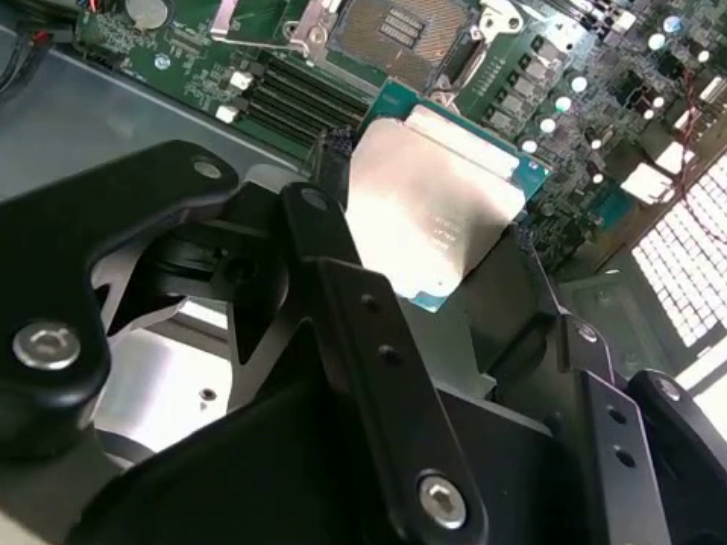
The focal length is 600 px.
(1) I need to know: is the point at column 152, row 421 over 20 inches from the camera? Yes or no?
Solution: no
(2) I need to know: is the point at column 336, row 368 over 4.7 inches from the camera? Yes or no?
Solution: no
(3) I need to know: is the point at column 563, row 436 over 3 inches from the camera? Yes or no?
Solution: yes
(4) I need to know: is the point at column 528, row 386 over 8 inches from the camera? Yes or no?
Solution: no
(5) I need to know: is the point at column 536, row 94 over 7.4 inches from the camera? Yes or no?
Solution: yes
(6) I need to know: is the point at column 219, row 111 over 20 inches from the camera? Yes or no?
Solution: no
